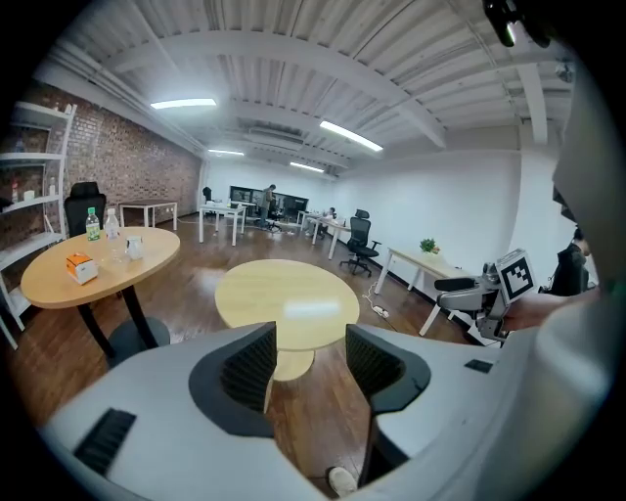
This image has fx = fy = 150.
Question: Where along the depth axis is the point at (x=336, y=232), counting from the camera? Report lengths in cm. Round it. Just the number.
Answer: 313

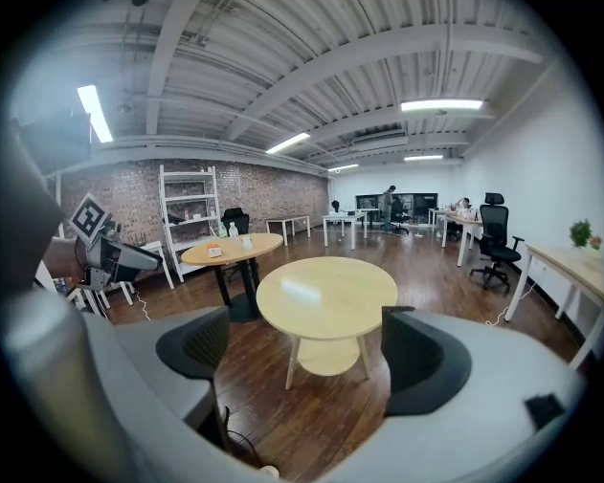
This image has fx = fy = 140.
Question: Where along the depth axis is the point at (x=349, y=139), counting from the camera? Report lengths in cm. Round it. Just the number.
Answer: 352

